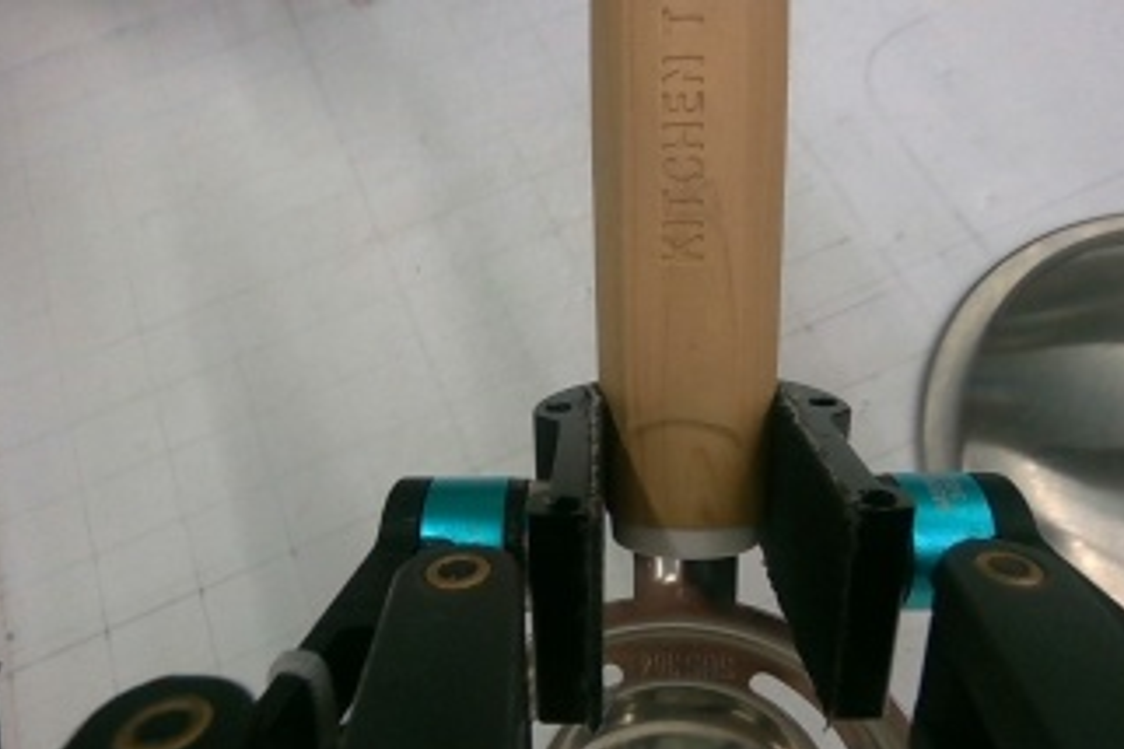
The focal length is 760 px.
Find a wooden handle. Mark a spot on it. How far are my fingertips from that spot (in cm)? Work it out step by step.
Where the fingertips would meet: at (665, 463), depth ≈ 11.2 cm
Wooden handle: at (684, 54), depth ≈ 8.6 cm
Ahead = object depth - fingertip depth = 8.6 - 11.2 = -2.6 cm
Right of the fingertips ≈ 0.0 cm
Down from the fingertips ≈ -4.8 cm
Distance = √(ahead² + right² + down²) = √((-2.6)² + 0.0² + (-4.8)²) = 5.5 cm
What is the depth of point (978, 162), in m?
0.220
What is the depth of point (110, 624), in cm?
18.1
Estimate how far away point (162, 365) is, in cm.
20.9
